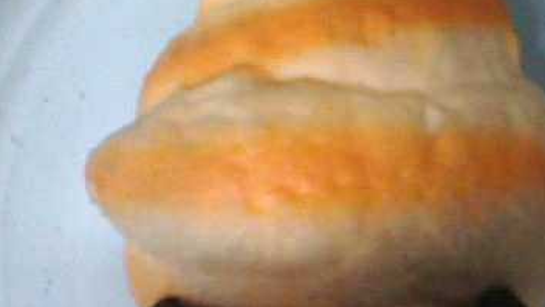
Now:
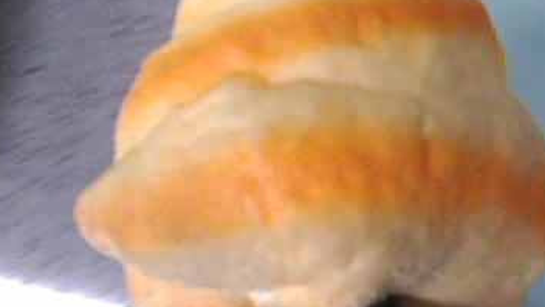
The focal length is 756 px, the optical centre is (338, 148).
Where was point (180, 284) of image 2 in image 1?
moved
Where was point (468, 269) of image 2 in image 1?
moved
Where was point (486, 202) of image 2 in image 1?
moved
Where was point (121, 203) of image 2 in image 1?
moved
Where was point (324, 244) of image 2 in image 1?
moved
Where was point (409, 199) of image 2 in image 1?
moved
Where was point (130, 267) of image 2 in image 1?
moved
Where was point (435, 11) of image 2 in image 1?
moved
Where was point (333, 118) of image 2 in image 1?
moved
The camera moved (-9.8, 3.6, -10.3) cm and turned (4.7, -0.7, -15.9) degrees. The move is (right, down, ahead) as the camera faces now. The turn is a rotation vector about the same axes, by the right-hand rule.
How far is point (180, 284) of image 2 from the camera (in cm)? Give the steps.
Same point in image 1: it moved, so can't triangulate
Estimated depth ~ 10.9 cm
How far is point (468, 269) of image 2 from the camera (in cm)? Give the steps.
Same point in image 1: it moved, so can't triangulate
Estimated depth ~ 11.4 cm
